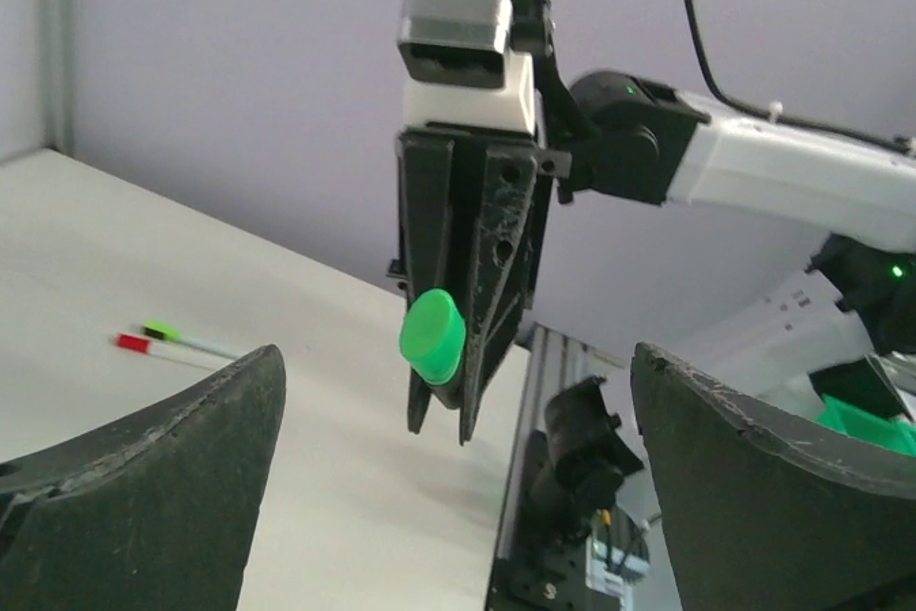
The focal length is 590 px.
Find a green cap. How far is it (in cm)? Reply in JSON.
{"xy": [430, 342], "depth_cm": 19.5}
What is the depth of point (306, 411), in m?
0.577
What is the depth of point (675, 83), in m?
0.652
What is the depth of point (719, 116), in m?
0.330
